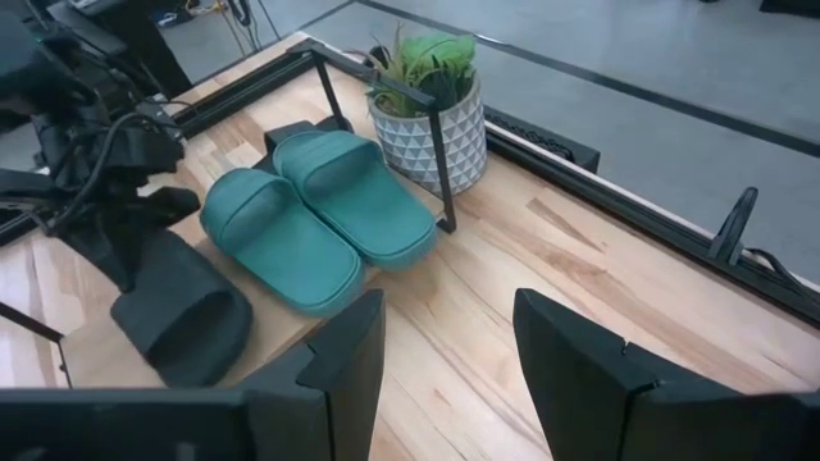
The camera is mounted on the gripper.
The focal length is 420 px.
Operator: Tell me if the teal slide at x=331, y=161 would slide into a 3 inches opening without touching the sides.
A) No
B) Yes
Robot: A
